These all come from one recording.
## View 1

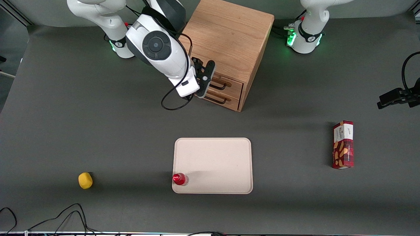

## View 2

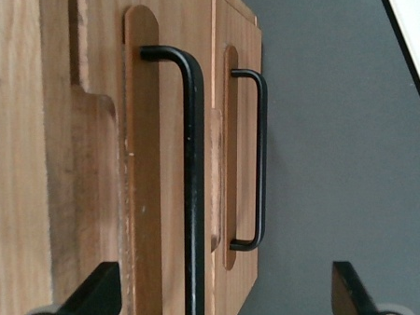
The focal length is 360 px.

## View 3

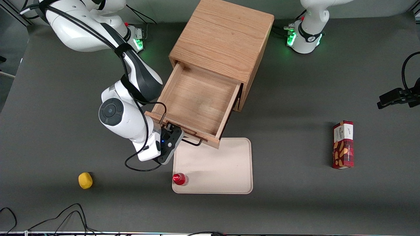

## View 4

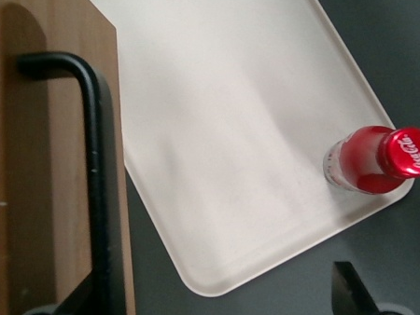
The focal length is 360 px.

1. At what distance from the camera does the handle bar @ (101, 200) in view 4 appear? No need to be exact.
5 inches
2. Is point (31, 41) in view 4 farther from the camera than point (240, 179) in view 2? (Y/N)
N
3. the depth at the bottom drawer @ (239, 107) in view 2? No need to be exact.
14 inches
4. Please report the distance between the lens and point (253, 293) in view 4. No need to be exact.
15 inches
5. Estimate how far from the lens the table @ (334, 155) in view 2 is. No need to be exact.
17 inches
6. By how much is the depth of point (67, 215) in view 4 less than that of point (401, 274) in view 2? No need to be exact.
9 inches
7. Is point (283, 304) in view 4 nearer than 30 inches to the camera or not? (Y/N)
Y
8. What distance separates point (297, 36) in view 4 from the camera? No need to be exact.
15 inches
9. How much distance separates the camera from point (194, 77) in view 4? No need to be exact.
16 inches
